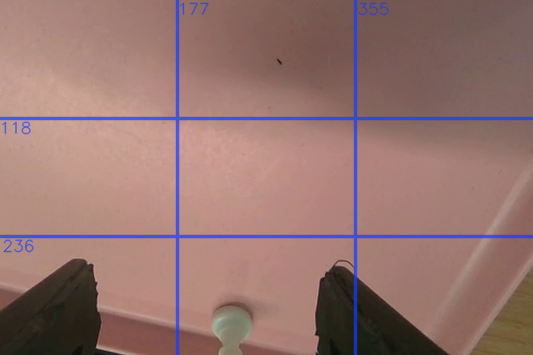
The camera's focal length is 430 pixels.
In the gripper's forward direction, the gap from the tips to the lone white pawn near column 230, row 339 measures 4 cm.
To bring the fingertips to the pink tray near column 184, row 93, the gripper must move 1 cm left, 3 cm up and 5 cm forward.
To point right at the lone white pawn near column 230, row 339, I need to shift 1 cm right and 6 cm down.
